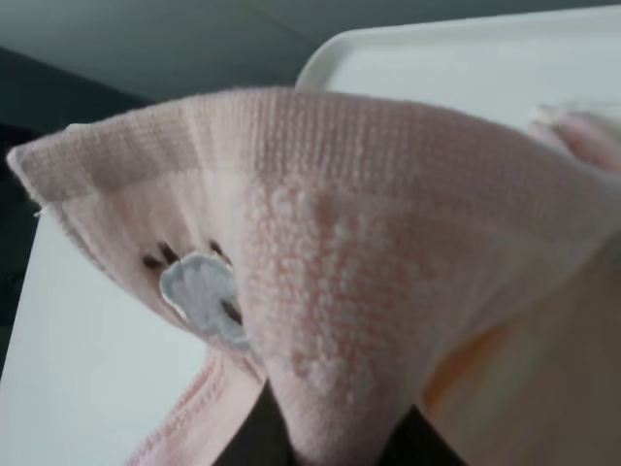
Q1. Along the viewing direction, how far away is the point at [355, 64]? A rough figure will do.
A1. Roughly 0.31 metres.

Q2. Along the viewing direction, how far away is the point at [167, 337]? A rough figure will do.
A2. Roughly 0.38 metres.

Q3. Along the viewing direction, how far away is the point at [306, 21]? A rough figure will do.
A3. Roughly 0.51 metres.

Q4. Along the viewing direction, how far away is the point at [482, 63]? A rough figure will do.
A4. Roughly 0.25 metres.

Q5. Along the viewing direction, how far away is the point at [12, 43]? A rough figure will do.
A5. Roughly 0.76 metres.

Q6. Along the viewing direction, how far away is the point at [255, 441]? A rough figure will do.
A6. Roughly 0.09 metres.

